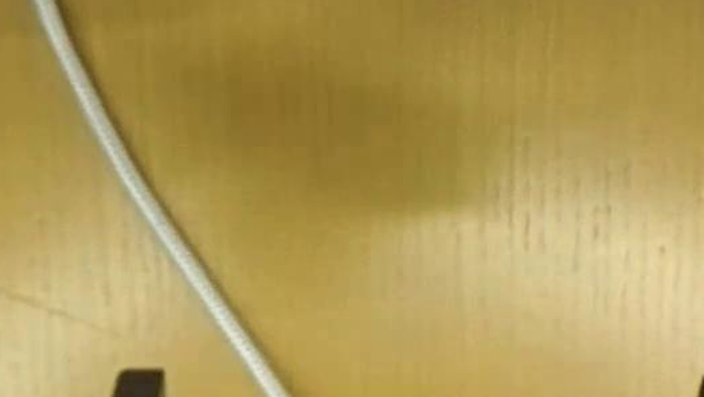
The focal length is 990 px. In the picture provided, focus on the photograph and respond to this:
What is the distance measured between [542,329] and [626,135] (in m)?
0.061

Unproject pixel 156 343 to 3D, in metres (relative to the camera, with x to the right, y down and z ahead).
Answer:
(-0.059, 0.044, 0.291)

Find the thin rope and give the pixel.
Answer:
[188,269]

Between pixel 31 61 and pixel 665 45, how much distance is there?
179 mm

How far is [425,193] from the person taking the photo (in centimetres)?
29.2

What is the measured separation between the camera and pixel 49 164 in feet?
0.924

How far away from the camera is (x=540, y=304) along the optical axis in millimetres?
299

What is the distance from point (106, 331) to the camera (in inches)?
11.40

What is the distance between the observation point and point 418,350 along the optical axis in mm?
298

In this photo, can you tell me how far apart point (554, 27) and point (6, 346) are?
185mm

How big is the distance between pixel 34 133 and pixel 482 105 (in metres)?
0.129

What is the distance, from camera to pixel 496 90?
11.40 inches

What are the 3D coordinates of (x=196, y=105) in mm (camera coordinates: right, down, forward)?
(-45, -27, 283)

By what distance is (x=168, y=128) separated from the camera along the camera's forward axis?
0.929 feet

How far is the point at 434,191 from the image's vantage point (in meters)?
0.292
